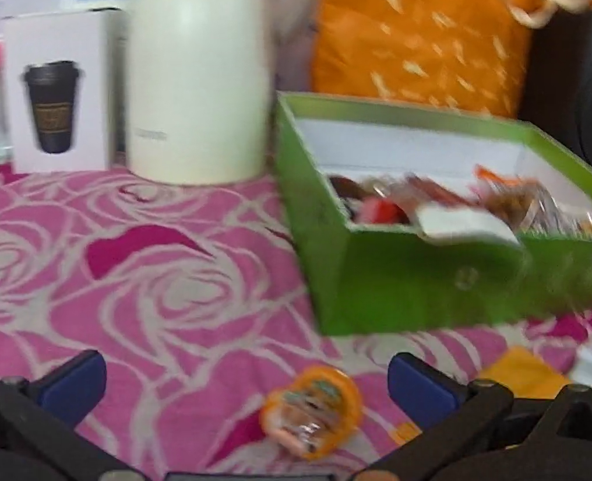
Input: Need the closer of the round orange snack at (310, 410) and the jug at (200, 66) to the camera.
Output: That would be the round orange snack.
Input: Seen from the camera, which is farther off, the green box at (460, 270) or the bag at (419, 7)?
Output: The bag is more distant.
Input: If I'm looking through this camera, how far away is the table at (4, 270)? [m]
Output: Roughly 0.210 m.
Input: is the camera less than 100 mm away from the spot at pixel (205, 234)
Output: no
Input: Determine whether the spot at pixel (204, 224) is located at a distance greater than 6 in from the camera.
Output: yes
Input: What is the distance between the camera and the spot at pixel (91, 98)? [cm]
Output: 32.5 cm, roughly.
